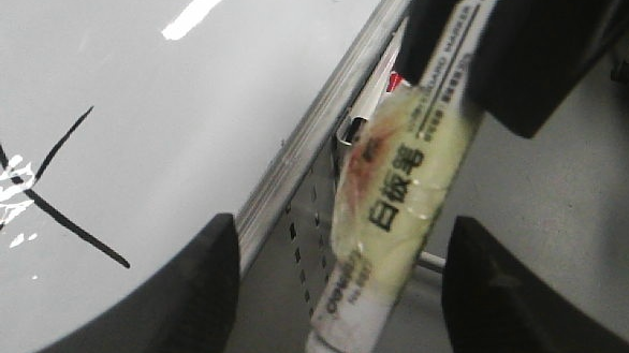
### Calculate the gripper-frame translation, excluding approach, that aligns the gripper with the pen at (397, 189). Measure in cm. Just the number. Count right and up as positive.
(+1.2, +1.4)

